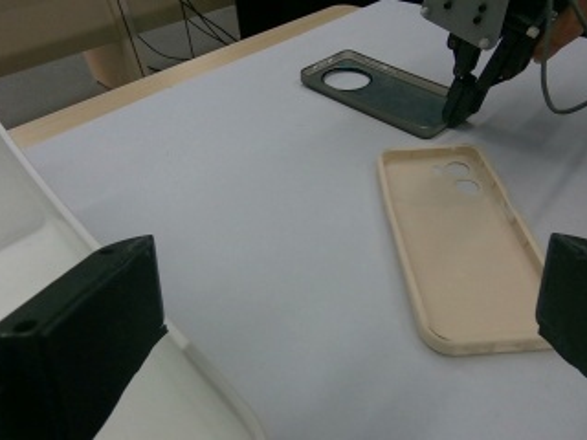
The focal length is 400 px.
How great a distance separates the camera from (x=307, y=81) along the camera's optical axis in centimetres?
41.6

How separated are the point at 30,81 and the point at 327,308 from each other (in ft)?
8.229

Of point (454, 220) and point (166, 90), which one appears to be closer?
point (454, 220)

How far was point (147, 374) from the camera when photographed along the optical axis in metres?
0.199

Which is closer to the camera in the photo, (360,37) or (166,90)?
(166,90)

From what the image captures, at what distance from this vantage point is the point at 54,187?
1.057 ft

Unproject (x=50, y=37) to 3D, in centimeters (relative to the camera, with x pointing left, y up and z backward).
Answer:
(84.7, 63.8, -143.3)

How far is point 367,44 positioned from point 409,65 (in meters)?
0.079

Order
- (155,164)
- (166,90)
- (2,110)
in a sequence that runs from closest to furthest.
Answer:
(155,164) → (166,90) → (2,110)

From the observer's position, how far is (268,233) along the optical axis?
0.267 m

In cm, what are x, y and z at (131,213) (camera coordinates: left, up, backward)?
(11.5, 0.5, -29.1)

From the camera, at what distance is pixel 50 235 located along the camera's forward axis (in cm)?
27.6

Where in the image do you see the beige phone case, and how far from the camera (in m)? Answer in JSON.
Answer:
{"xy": [461, 248], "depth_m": 0.244}

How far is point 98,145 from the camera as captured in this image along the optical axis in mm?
363

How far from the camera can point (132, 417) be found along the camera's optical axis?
185 mm

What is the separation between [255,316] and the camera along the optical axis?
0.724 ft

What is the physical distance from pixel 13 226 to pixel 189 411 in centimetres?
17.7

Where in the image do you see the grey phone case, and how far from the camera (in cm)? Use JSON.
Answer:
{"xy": [387, 90], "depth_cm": 39.5}

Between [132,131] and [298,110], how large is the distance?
0.510 ft
